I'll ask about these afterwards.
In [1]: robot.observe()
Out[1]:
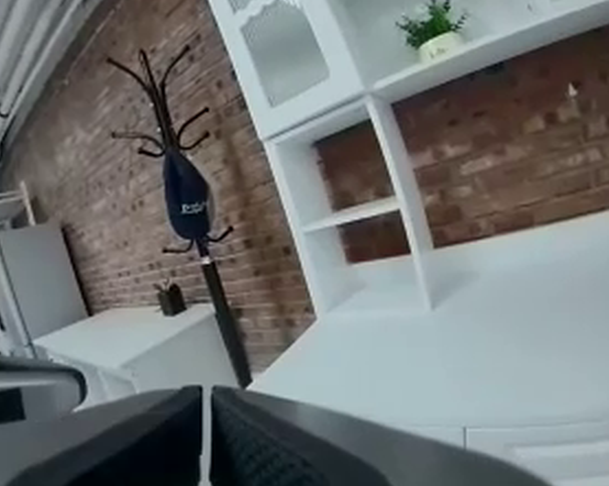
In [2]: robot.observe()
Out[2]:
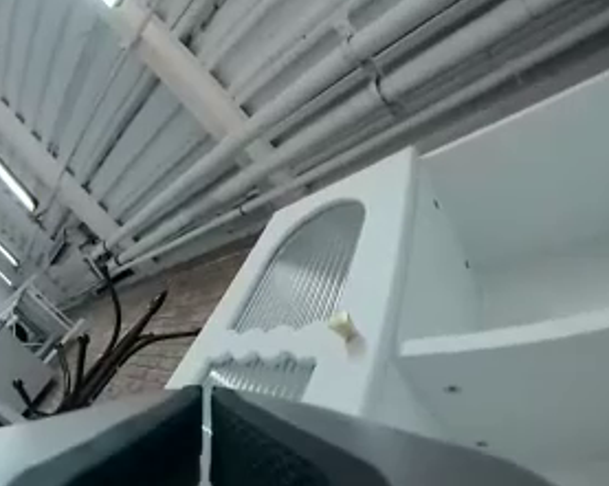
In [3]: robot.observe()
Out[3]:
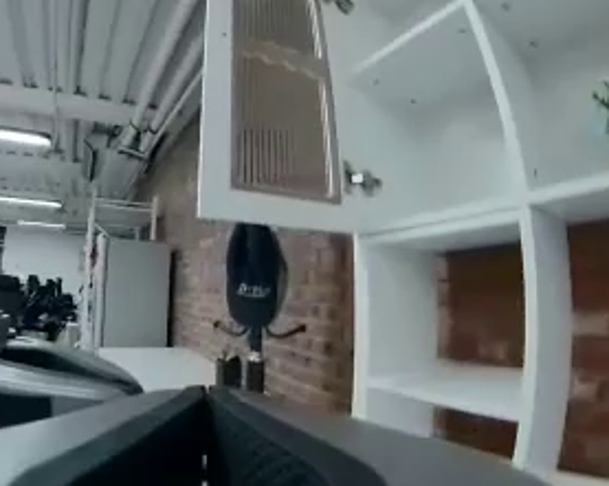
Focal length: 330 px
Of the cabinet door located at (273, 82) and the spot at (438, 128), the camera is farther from the spot at (438, 128).
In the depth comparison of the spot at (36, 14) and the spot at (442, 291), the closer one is the spot at (442, 291).
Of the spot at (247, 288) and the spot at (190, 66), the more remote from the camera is the spot at (190, 66).
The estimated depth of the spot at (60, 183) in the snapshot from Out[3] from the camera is 159.1in.
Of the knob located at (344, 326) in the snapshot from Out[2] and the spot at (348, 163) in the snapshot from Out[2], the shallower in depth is the knob located at (344, 326) in the snapshot from Out[2].
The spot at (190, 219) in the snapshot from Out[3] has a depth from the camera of 92.9in.
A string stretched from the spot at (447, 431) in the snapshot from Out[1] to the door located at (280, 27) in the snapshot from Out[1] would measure 34.9in.
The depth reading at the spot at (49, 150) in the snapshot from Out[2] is 99.8in.
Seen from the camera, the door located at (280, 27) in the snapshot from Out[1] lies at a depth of 29.3in.
